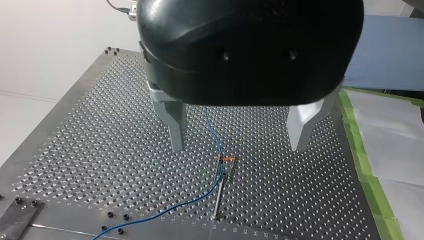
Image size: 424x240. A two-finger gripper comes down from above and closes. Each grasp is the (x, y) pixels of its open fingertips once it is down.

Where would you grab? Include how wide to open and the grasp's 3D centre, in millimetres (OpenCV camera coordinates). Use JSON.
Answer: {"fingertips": [[211, 195], [226, 198]], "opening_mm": 29, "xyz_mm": [8, 128, 579]}

